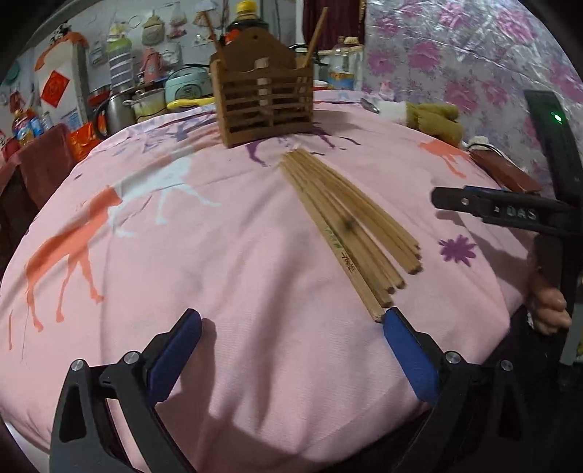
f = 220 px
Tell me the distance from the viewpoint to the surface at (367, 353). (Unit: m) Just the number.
0.099

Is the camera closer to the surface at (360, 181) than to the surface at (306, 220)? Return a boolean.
False

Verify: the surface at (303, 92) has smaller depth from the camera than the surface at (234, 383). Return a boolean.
False

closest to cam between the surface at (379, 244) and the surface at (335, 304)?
surface at (335, 304)

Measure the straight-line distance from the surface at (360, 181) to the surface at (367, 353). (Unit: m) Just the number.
0.175

